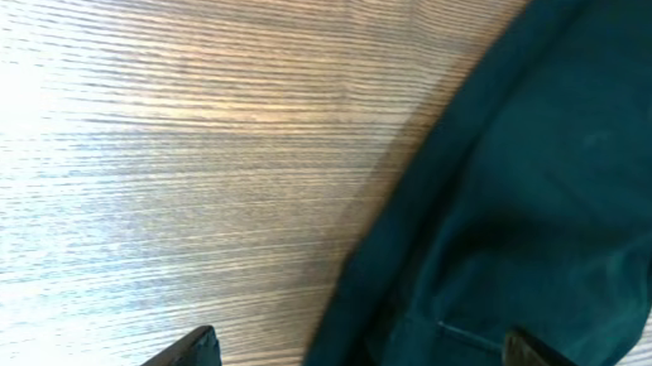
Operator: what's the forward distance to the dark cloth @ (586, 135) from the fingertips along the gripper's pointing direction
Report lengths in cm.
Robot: Roughly 19.7 cm
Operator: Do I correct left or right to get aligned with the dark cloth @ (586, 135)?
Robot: Right
